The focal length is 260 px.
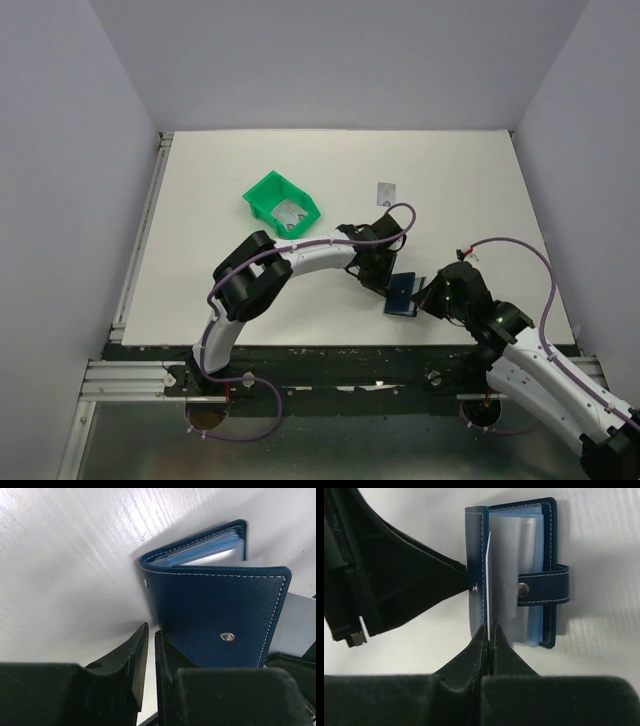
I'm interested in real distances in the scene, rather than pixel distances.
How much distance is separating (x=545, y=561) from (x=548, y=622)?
0.042 metres

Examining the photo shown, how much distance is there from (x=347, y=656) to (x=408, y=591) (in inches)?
11.22

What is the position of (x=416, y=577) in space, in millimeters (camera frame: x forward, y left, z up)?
(184, 46, 21)

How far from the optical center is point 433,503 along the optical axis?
8.97 inches

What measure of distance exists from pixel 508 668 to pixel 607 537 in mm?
116

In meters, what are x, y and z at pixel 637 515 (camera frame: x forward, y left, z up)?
(0.140, -0.091, 0.054)

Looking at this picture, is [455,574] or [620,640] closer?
[620,640]

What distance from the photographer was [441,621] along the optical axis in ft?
0.863

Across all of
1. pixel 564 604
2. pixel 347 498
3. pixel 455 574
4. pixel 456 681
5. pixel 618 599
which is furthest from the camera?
pixel 455 574

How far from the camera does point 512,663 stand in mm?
89

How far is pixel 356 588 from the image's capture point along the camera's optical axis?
15.2 centimetres

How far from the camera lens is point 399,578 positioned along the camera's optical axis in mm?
177

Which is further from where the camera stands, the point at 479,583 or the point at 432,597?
the point at 432,597

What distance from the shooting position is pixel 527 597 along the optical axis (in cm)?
15.9

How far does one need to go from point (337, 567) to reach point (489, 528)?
8.7cm

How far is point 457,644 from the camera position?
10.18 inches

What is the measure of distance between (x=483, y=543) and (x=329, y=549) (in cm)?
8.2

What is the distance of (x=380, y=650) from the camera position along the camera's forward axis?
34.6 centimetres

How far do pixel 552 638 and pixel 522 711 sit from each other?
156 mm

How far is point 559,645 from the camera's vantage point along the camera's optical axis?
0.192 metres

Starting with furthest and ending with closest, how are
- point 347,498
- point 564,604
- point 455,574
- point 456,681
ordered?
point 455,574, point 564,604, point 347,498, point 456,681

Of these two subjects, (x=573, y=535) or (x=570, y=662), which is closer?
(x=573, y=535)

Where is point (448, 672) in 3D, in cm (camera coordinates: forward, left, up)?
(8.2, 1.0, -2.1)
